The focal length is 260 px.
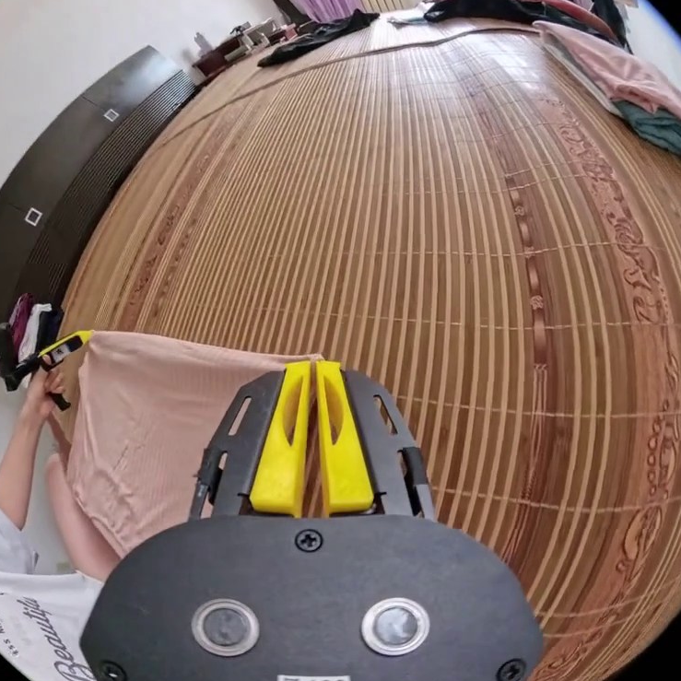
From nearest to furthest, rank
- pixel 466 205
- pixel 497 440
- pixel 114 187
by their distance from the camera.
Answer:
pixel 497 440
pixel 466 205
pixel 114 187

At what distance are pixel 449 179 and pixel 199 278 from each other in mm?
326

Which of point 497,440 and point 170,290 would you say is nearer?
point 497,440

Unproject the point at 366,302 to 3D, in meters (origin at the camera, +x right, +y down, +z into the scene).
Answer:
(0.022, -0.032, 0.219)

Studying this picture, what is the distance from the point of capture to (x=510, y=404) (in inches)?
6.18

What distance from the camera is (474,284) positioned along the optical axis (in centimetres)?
19.0

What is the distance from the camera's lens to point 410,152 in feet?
0.82

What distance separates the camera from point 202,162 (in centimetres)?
44.9

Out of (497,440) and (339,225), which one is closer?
(497,440)

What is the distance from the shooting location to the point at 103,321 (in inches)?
15.88

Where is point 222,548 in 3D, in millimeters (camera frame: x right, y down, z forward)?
(-22, 41, 38)

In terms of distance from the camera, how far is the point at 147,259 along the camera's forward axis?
397 mm

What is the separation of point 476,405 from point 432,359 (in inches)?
1.80

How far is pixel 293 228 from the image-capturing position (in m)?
0.27

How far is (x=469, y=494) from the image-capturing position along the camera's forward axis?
14.8 cm

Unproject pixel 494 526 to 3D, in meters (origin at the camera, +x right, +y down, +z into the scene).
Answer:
(0.108, 0.126, 0.134)

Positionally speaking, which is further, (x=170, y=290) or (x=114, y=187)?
(x=114, y=187)

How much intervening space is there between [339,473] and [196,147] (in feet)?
2.59

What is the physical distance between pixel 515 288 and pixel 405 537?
0.20 m

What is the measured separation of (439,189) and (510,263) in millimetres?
105

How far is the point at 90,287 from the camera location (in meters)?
0.52

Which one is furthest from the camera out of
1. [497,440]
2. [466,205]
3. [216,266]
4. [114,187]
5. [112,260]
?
[114,187]

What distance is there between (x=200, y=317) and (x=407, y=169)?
0.30 metres
